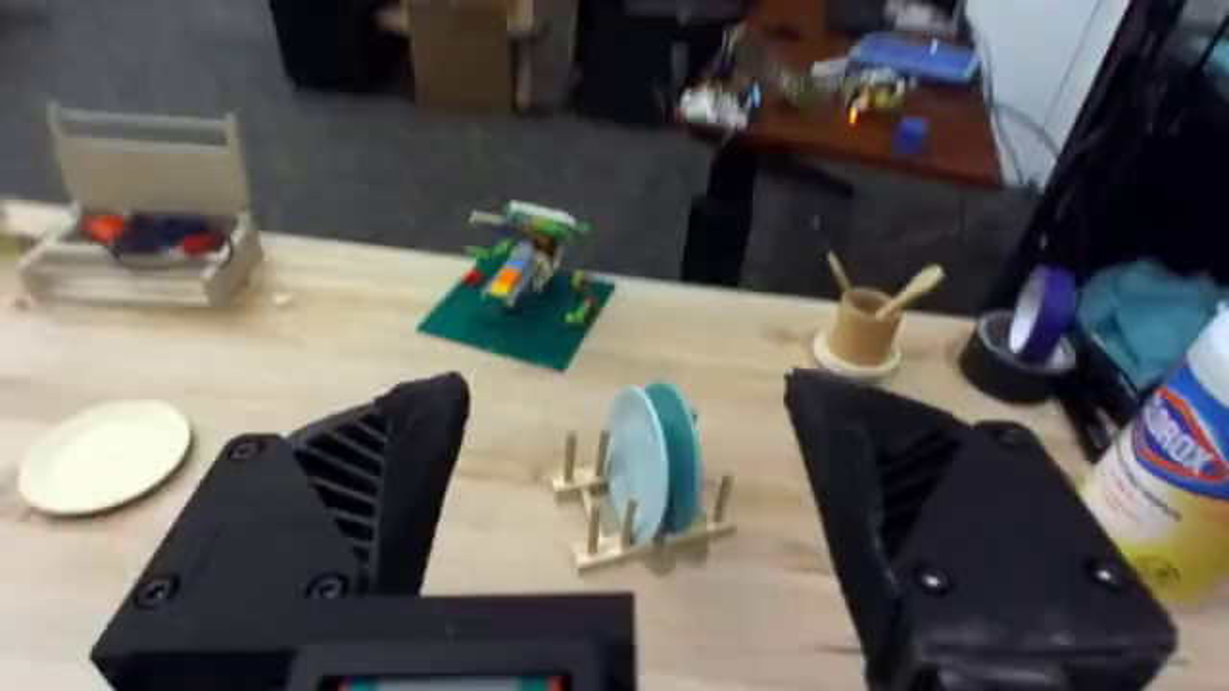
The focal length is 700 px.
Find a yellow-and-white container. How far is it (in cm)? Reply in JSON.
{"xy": [1155, 490], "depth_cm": 47.9}
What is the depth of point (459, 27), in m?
3.074
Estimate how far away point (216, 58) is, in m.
3.578
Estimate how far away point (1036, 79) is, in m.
2.603
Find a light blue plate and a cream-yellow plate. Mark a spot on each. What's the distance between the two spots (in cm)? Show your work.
Light blue plate: at (638, 471), depth ≈ 51.4 cm
Cream-yellow plate: at (112, 450), depth ≈ 56.4 cm
Gap in the image plane ≈ 42.2 cm
Depth gap = 56.4 - 51.4 = 5.0 cm
Total distance = √(gap in the image plane² + depth gap²) = √(42.2² + 5.0²) = 42.5 cm
